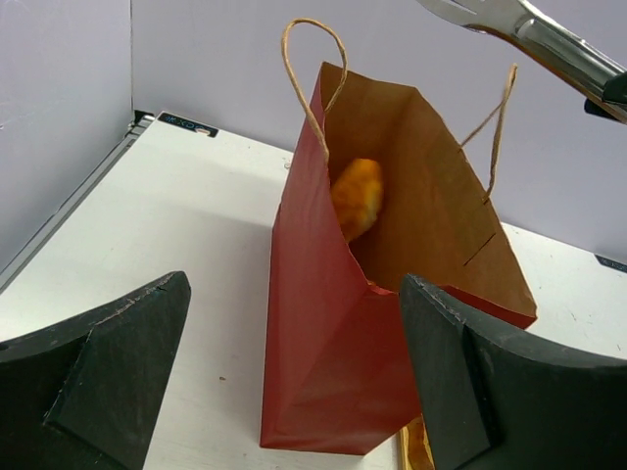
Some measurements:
Prompt: Give the depth of pixel (238,266) relative to the camera.
Response: 528 mm.

Prompt: Give the depth of the white table at (176,215) relative to the camera.
Response: 559 mm.

Prompt: Give the depth of pixel (261,353) relative to the camera.
Response: 449 mm.

Prompt: Give the depth of pixel (151,424) relative to the camera.
Response: 117 mm.

Prompt: Give the depth of the tall reddish-brown kraft paper bag at (322,371) relative to the camera.
Response: 268 mm.

Prompt: Give the depth of pixel (99,257) relative to the camera.
Response: 473 mm.

